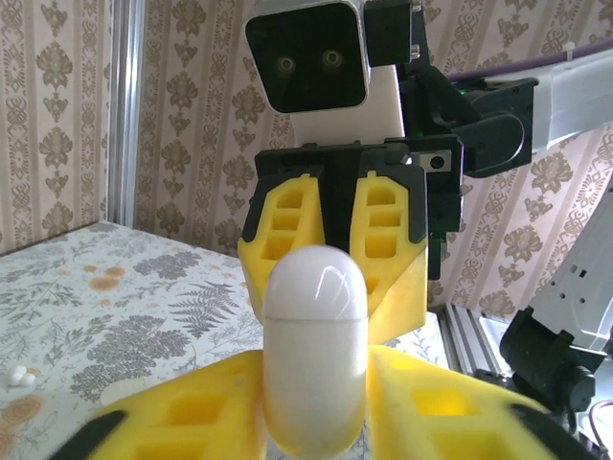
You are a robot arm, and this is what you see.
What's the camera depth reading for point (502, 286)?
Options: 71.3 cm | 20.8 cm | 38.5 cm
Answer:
71.3 cm
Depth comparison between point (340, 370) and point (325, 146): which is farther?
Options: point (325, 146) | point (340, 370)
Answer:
point (325, 146)
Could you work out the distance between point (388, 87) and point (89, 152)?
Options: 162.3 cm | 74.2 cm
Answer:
74.2 cm
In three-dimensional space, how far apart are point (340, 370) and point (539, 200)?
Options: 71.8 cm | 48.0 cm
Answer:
71.8 cm
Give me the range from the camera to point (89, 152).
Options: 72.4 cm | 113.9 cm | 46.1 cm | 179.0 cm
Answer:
72.4 cm
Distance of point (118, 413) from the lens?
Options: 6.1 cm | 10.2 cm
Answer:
6.1 cm
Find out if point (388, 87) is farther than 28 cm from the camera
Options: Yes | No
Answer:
No
